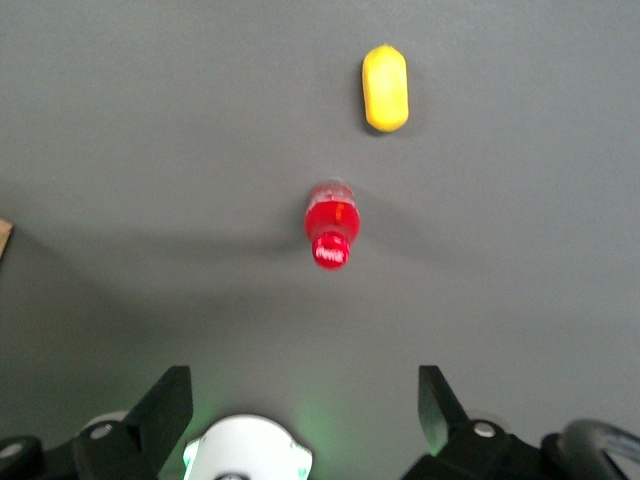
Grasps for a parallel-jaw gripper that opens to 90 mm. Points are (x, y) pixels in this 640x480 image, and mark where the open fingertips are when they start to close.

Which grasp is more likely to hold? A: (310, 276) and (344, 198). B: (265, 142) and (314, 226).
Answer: A

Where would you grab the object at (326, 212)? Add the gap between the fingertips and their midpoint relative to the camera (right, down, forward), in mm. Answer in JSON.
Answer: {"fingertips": [[300, 234], [360, 230]], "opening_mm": 48, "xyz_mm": [5, -6, 305]}

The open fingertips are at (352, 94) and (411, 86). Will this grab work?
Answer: Yes

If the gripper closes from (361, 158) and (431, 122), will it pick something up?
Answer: No

